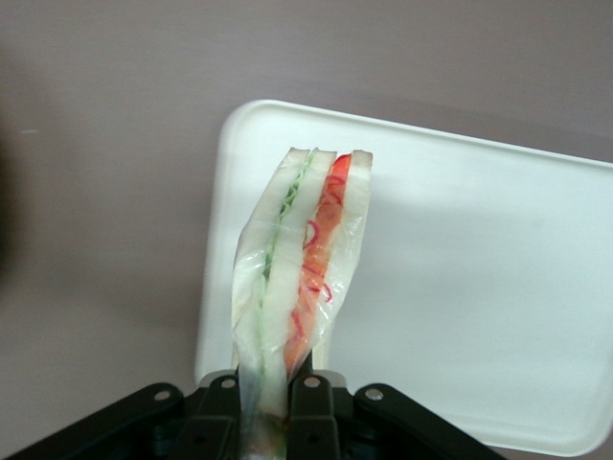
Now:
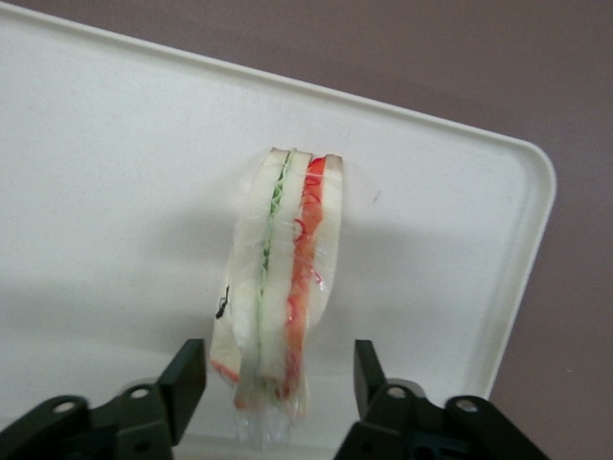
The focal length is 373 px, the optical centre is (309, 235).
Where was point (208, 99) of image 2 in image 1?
[412, 155]
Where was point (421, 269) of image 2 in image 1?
[570, 281]
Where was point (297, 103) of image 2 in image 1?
[478, 154]
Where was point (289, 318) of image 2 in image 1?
moved
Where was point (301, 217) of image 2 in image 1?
moved
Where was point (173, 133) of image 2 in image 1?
[385, 182]
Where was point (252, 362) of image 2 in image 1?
moved
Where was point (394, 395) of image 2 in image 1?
on the gripper
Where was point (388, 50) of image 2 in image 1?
[554, 109]
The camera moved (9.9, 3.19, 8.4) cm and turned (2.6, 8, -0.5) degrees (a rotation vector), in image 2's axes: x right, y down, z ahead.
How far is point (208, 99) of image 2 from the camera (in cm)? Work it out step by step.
Same point in image 1: (412, 155)
Lens distortion: small
With the camera's turn undone = (412, 155) rotated by (-2.6, -8, 0.5) degrees = (358, 175)
Disparity in x = 358 − 208 = 150 px
Pixels from centre = 358 − 309 = 49 px
Depth = (focal length × move right − pixels from centre × move ahead) / disparity = (373 × 9.9 − 49 × 8.4) / 150 = (3692.7 − 411.6) / 150 = 3281.1 / 150 = 21.9 cm
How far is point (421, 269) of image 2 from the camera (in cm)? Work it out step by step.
Same point in image 1: (570, 281)
Lens distortion: small
With the camera's turn undone = (570, 281) rotated by (-2.6, -8, 0.5) degrees = (500, 296)
Disparity in x = 500 − 421 = 79 px
Pixels from centre = 500 − 309 = 191 px
Depth = (focal length × move right − pixels from centre × move ahead) / disparity = (373 × 9.9 − 191 × 8.4) / 79 = (3692.7 − 1604.4) / 79 = 2088.3 / 79 = 26.4 cm
